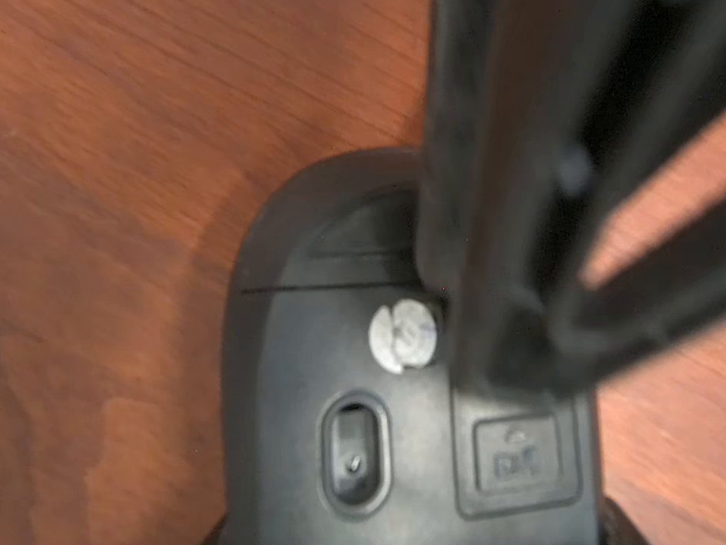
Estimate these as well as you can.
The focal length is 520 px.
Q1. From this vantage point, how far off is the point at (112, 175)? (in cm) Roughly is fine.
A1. About 11 centimetres.

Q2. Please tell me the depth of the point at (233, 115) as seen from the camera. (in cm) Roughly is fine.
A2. Approximately 11 centimetres.

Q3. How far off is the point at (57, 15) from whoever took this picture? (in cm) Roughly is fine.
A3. Its depth is about 11 centimetres.

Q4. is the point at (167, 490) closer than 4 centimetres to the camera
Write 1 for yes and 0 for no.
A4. 0

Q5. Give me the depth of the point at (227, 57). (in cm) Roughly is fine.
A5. 11 centimetres.

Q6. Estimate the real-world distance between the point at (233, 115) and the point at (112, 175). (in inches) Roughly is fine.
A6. Around 1 inch.

